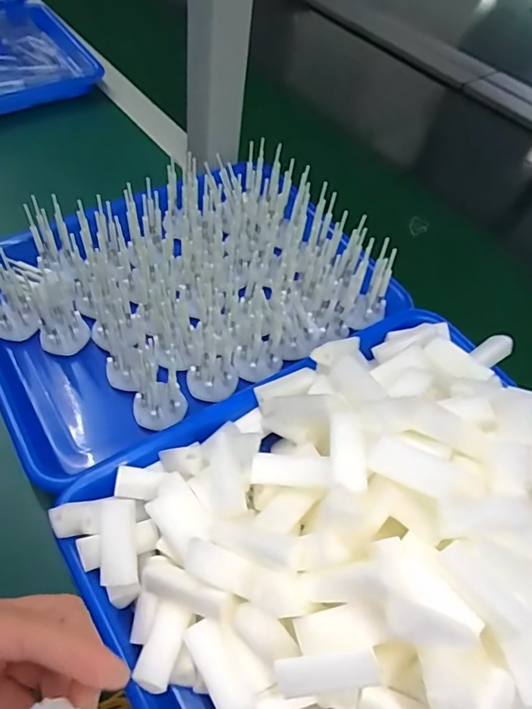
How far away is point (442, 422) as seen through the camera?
11.03 inches

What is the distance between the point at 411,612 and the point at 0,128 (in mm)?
644

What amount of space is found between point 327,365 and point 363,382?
0.108ft

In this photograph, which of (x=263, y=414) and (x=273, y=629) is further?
(x=263, y=414)

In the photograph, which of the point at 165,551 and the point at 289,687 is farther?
the point at 165,551

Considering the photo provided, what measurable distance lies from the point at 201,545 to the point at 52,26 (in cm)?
76.5

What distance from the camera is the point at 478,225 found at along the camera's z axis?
1.387m

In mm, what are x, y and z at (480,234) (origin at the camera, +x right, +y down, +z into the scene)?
(550, -304, 1393)

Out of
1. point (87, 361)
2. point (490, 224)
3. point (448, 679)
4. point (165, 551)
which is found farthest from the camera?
point (490, 224)

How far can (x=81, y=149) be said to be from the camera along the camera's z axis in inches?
24.19

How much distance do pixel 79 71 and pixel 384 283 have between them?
0.528 m

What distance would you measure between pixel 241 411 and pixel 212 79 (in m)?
0.309

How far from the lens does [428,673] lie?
211mm

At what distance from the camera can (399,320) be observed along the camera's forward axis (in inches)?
16.11

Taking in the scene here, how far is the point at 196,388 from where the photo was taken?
36.9 cm

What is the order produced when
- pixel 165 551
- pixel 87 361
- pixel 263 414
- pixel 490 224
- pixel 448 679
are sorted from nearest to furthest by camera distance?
1. pixel 448 679
2. pixel 165 551
3. pixel 263 414
4. pixel 87 361
5. pixel 490 224

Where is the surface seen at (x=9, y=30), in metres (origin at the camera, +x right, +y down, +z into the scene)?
(-0.378, -0.471, 0.710)

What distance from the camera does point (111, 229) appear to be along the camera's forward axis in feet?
1.360

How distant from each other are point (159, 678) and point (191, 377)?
8.02 inches

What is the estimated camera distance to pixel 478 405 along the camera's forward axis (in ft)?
0.978

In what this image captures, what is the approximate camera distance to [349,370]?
323mm

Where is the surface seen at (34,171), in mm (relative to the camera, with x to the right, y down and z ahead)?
(-280, -218, 573)

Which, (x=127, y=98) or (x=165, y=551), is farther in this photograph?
(x=127, y=98)
